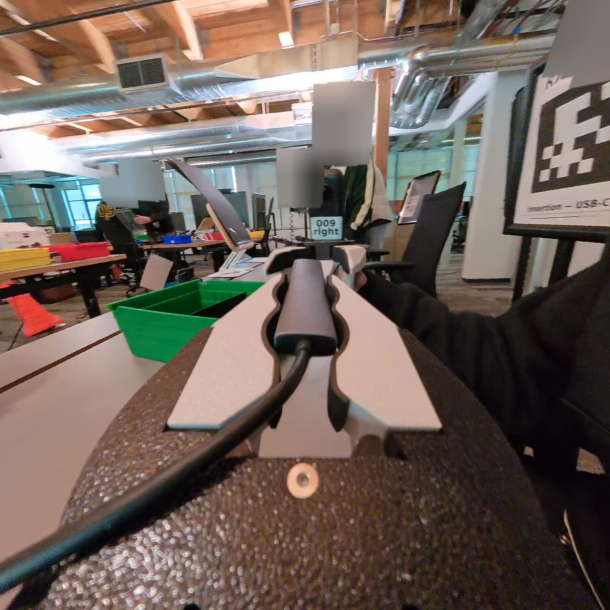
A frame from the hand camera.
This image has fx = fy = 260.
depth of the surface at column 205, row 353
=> 8.4 centimeters
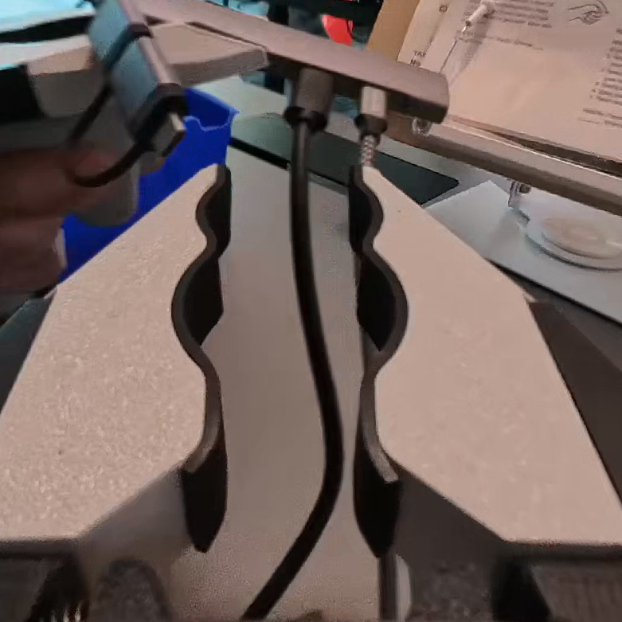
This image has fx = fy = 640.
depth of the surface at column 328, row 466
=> 19.7 centimeters
